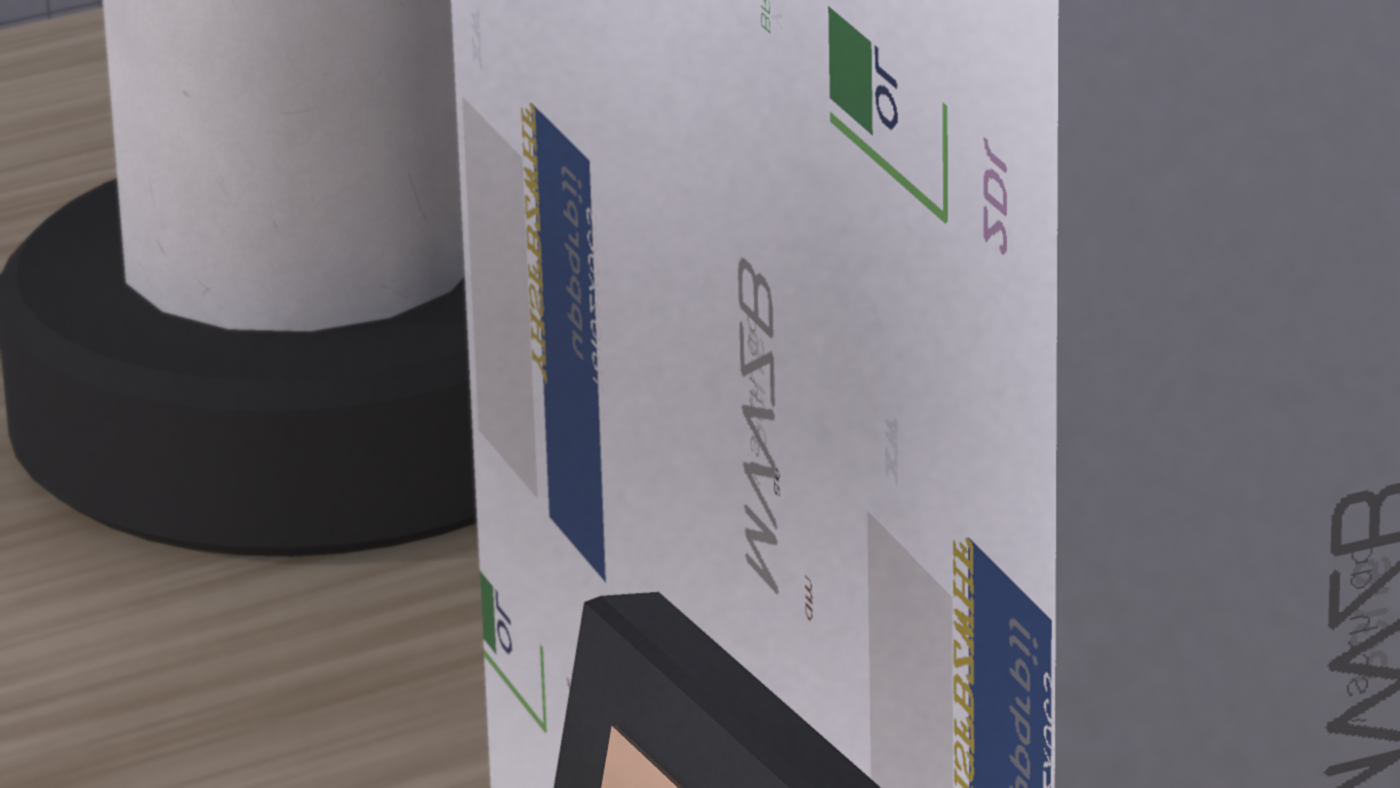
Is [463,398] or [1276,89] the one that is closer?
[1276,89]

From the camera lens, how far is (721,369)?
65.5cm

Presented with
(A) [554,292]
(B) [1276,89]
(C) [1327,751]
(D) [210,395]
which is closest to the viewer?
(B) [1276,89]

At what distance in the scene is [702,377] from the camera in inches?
26.08

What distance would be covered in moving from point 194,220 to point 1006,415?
1.261ft

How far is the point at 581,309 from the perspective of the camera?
0.70 m

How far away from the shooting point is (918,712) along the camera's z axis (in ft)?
2.02

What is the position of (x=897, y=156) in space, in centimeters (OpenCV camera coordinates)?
(2.2, -2.6, 58.9)

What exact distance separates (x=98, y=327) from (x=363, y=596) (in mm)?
70

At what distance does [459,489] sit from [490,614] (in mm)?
173

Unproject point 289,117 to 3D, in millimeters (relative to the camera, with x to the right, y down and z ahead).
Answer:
(-72, -48, 923)

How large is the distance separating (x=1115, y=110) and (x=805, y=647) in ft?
0.39

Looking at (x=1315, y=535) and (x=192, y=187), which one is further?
(x=192, y=187)

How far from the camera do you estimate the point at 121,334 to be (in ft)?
3.09

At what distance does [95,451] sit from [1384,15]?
1.395ft

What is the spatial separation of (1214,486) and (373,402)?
1.208 feet

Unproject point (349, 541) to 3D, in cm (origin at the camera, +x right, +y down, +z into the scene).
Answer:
(-6.2, 2.6, 93.5)

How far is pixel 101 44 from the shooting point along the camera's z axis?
1.15m

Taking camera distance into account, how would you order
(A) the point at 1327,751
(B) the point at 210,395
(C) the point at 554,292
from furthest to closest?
(B) the point at 210,395 → (C) the point at 554,292 → (A) the point at 1327,751

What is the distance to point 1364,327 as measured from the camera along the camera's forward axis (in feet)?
1.88

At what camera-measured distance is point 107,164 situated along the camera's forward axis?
1.10 meters

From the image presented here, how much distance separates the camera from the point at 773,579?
0.65 metres

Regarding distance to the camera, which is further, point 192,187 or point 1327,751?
point 192,187
